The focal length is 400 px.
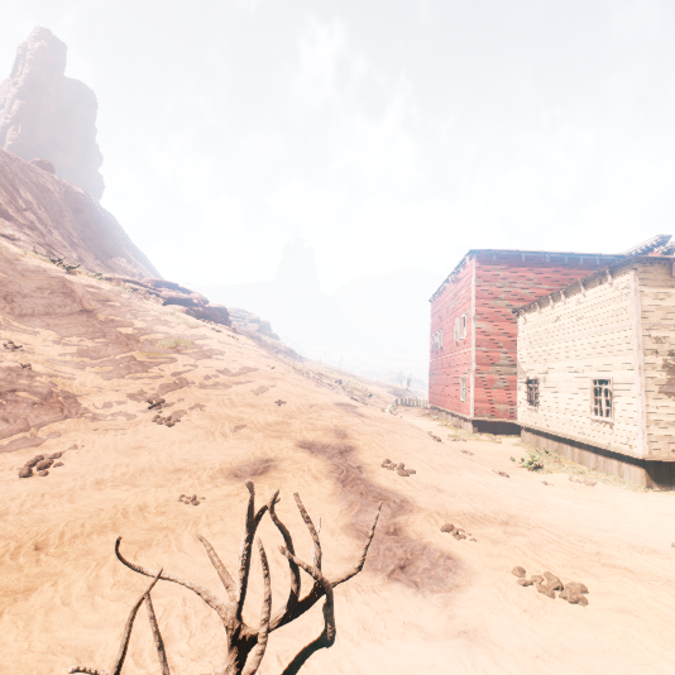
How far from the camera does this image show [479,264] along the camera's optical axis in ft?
80.8

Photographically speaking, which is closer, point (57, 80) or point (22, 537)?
point (22, 537)

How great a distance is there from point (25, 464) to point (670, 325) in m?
17.2

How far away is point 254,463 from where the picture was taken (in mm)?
8742

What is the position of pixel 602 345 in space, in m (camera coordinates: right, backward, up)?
(9.55, -14.36, -0.27)

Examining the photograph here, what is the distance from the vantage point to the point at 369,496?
7852 mm

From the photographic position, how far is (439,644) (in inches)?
168

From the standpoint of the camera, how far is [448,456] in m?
11.0

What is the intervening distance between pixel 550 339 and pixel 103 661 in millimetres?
19105

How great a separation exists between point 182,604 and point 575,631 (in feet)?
14.1

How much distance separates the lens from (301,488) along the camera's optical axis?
7905 millimetres

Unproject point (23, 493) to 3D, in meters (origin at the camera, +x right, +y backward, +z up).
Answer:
(-5.25, -7.10, -2.59)

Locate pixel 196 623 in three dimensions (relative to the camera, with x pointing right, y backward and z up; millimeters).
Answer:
(-1424, -4338, -2897)

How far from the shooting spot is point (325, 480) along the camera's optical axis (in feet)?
27.3

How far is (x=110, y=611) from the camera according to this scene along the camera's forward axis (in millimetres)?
4502

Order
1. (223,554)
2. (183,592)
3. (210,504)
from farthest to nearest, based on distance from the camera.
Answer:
(210,504)
(223,554)
(183,592)

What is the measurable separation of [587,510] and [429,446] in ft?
13.1

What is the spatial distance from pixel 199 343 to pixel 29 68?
84.7m

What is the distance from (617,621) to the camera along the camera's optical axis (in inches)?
191

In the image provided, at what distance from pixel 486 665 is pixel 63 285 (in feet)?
60.3

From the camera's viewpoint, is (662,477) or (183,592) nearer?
(183,592)

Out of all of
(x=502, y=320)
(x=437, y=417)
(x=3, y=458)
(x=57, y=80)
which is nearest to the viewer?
(x=3, y=458)

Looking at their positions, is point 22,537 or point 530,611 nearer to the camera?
point 530,611
